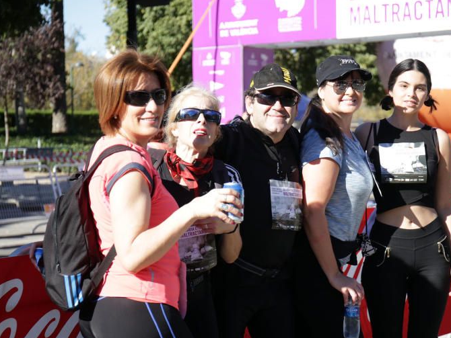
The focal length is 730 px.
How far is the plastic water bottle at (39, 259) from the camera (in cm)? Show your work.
Endpoints: (40, 247), (41, 274)
Real size ≈ 10.3 cm
Size in pixels = √((41 − 40)² + (274 − 247)²) = 27 px
Depth = focal length × real size / size in pixels = 730 × 10.3 / 27 = 278.5 cm
